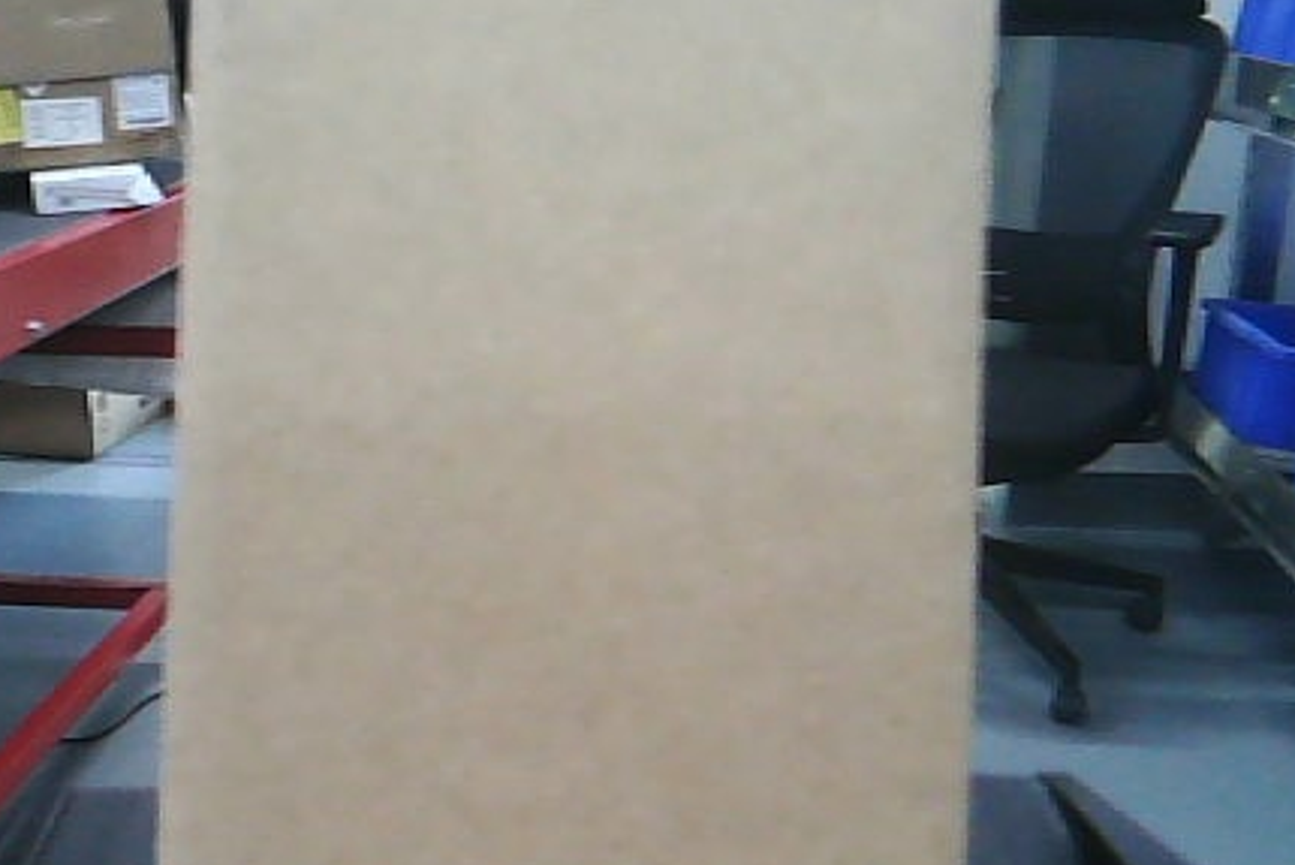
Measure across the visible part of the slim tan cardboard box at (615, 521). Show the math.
True size ≈ 4.5 cm
Edges: (176, 507), (974, 534)
Size in pixels = √((974 - 176)² + (534 - 507)²) = 798 px
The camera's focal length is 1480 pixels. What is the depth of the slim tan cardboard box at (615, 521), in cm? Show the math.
Distance = focal length · true size / size in pixels = 1480 · 4.5 / 798 = 8.3 cm
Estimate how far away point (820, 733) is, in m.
0.08
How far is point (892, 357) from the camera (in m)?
0.08
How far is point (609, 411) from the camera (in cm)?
8.2
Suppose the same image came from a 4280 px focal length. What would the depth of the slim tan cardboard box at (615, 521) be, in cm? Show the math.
Distance = focal length · true size / size in pixels = 4280 · 4.5 / 798 = 24.1 cm
